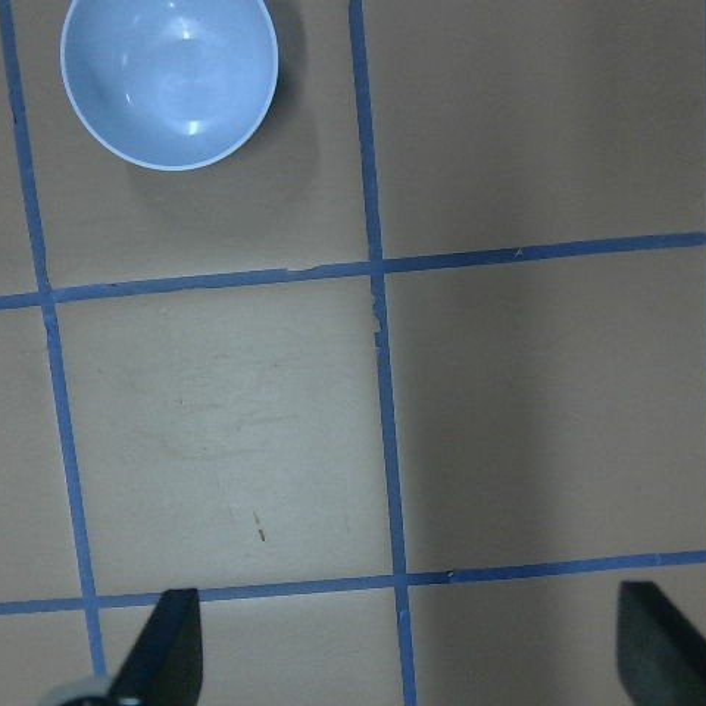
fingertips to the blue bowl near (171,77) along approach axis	13in
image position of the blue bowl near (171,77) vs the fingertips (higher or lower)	higher
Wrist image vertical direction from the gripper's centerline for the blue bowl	up
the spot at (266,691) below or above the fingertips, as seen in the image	below
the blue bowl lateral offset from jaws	5in left
